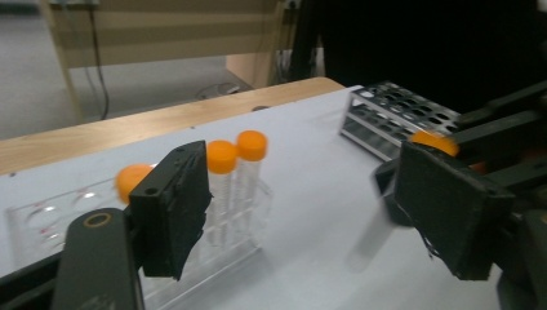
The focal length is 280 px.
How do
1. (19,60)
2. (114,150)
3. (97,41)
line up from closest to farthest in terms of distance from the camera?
(114,150) < (97,41) < (19,60)

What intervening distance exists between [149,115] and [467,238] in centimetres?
45.8

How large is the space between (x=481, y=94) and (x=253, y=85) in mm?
1493

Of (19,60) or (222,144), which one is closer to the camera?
(222,144)

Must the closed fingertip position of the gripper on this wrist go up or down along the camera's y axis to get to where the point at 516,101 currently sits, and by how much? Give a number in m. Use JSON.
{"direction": "up", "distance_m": 0.033}

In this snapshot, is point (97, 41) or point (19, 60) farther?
point (19, 60)

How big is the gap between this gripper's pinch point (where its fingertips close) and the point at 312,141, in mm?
311

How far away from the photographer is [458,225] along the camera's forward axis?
0.07 metres

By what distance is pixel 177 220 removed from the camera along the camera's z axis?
7.6 cm

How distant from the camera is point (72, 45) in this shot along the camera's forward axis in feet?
3.94

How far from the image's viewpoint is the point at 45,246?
16.0 cm

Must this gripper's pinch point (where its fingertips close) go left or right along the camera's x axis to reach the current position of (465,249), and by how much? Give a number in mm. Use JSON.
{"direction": "right", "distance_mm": 38}

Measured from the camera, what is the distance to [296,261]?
0.835 ft

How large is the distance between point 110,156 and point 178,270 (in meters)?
0.30

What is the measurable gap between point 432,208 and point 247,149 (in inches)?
4.67

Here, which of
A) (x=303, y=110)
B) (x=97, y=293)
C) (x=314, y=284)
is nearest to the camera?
(x=97, y=293)

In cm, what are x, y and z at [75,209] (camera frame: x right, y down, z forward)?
(-13.0, 3.6, 18.2)

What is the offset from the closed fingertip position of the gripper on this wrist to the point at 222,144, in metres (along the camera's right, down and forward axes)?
(-0.041, -0.009, 0.063)

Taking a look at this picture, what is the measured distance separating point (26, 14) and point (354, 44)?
11.008ft

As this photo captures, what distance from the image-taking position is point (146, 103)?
1.76 m

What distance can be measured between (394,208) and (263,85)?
1916 mm

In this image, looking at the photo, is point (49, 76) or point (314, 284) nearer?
point (314, 284)

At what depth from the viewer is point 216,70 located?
235.7 centimetres

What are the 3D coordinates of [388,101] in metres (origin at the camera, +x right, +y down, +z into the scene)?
(0.161, -0.075, 0.390)

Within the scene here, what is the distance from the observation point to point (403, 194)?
0.10 metres

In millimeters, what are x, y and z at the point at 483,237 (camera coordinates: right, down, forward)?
(51, 20, 67)

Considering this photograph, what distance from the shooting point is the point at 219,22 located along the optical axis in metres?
1.51
